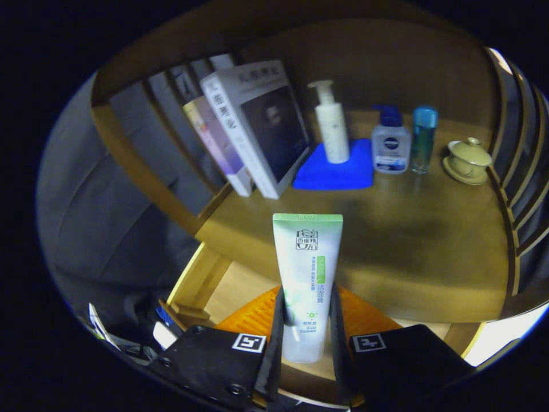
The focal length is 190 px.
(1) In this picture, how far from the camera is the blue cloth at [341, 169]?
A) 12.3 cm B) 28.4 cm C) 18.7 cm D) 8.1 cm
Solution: B
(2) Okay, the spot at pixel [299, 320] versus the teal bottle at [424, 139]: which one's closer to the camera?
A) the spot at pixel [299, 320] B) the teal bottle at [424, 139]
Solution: A
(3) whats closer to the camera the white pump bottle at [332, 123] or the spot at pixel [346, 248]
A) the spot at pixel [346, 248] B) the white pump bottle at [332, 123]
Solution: A
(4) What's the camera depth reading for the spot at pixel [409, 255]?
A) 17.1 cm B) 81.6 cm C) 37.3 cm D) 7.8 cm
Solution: A
